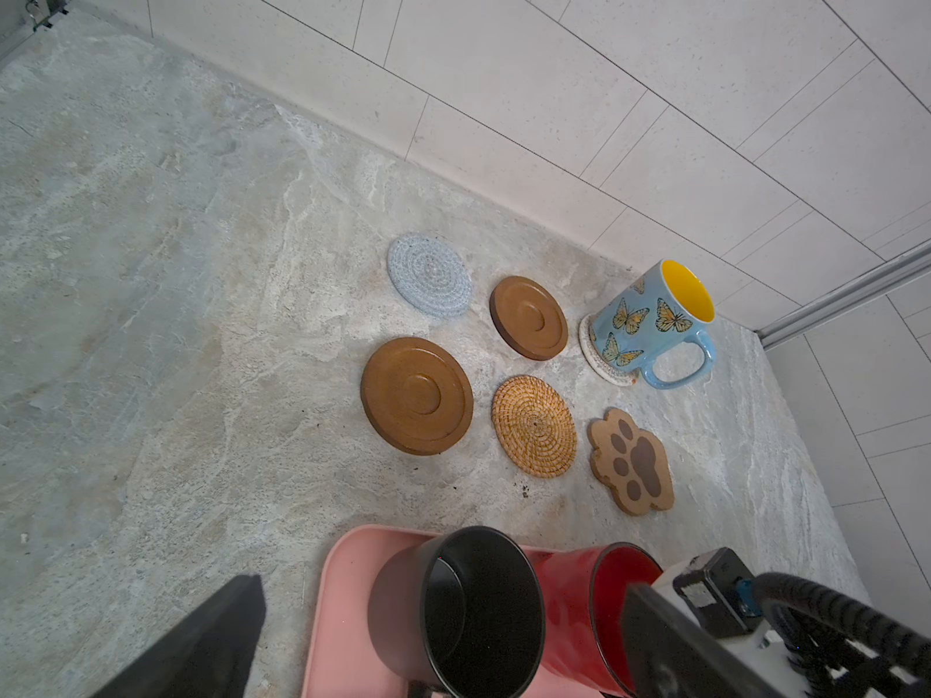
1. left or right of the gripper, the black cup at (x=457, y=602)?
Right
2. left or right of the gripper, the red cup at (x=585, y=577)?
Right
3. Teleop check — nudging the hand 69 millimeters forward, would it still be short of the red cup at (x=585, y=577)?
Yes
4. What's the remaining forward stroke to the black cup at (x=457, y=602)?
13 centimeters
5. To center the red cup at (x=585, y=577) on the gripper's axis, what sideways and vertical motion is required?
Right 9 centimeters; down 14 centimeters
